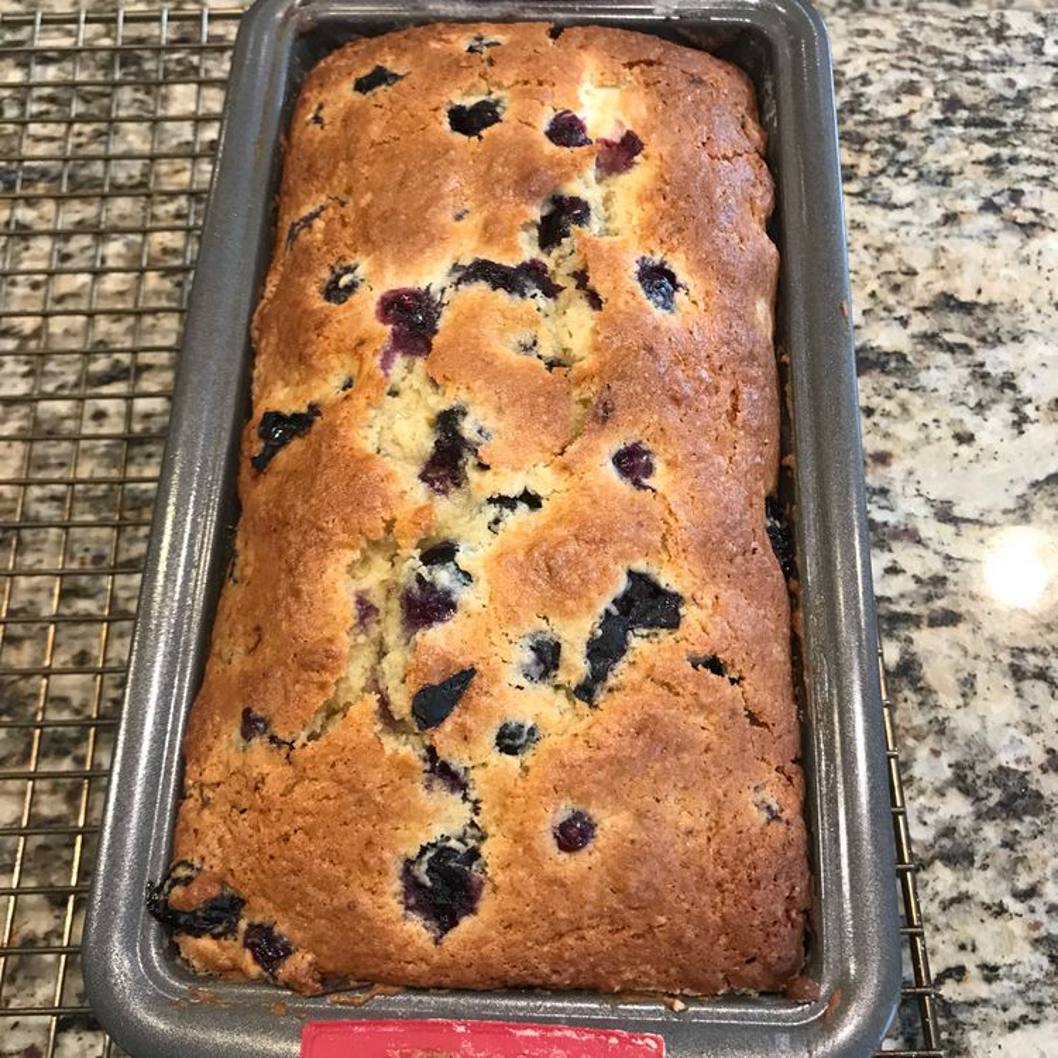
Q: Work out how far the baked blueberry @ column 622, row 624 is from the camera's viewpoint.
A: approximately 330 millimeters
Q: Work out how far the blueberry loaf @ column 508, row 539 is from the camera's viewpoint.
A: approximately 333 millimeters
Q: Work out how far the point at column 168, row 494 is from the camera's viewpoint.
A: approximately 349 millimeters
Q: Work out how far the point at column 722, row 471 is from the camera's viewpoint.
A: approximately 346 millimeters
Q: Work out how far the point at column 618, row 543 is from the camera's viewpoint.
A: approximately 331 millimeters
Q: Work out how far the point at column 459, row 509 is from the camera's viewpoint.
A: approximately 337 millimeters
